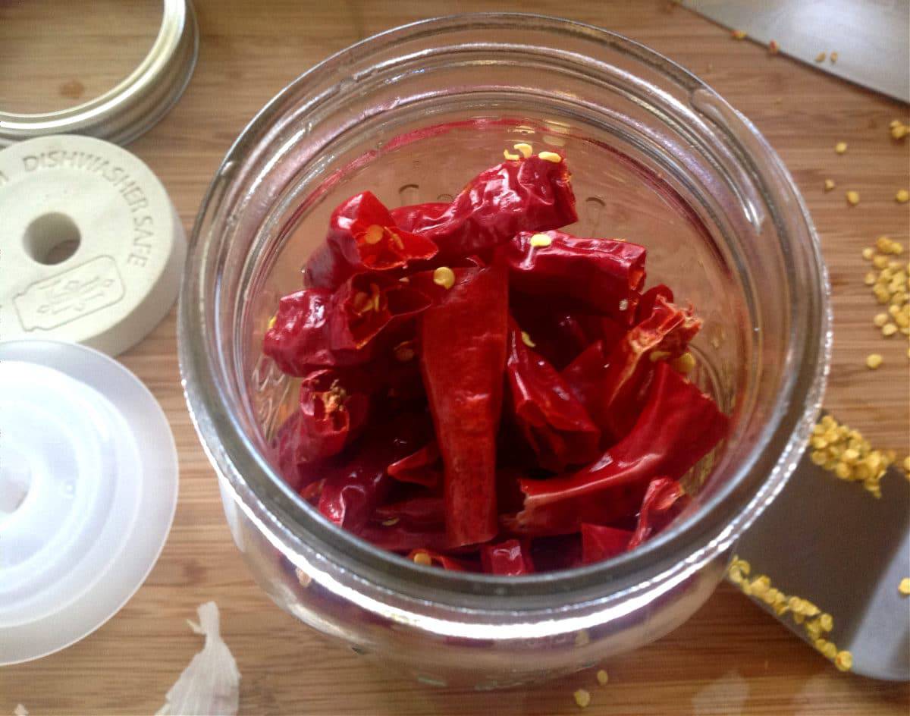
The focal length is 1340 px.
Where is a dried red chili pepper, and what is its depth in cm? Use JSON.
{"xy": [468, 396], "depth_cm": 18.9}
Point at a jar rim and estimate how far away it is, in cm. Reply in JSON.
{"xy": [483, 586], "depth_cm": 16.4}
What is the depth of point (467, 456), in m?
0.187
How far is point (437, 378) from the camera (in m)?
0.190
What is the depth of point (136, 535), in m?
0.251
